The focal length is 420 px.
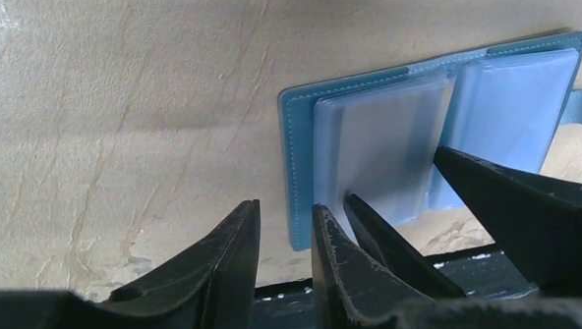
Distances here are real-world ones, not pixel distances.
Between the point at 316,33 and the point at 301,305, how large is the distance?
180 millimetres

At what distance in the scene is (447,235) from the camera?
28.8 centimetres

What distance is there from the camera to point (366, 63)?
177 millimetres

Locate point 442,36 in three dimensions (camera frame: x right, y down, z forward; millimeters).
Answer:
(67, -56, 181)

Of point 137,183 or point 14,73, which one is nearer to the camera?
point 14,73

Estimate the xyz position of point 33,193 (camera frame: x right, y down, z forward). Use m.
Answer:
(-0.098, 0.011, 0.165)

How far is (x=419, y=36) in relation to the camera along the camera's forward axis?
17.7 centimetres

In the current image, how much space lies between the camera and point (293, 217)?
0.218 meters

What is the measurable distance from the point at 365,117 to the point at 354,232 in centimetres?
5.6

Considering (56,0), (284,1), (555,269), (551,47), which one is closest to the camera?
(56,0)

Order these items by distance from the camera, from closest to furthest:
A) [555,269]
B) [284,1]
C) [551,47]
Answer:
[284,1] → [555,269] → [551,47]

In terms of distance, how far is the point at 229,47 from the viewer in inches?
6.01

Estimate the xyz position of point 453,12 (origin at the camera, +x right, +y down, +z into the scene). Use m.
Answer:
(0.070, -0.065, 0.175)

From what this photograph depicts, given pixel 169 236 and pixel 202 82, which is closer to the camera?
pixel 202 82

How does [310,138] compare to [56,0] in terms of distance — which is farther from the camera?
[310,138]

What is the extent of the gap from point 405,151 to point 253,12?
10.2 cm

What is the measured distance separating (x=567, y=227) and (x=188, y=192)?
15.4cm

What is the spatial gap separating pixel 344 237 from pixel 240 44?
83 millimetres

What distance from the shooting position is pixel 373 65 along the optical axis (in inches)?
7.02

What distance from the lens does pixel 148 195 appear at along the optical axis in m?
0.183

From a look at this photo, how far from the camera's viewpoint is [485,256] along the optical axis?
0.320 metres

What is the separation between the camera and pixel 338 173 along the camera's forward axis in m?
0.198
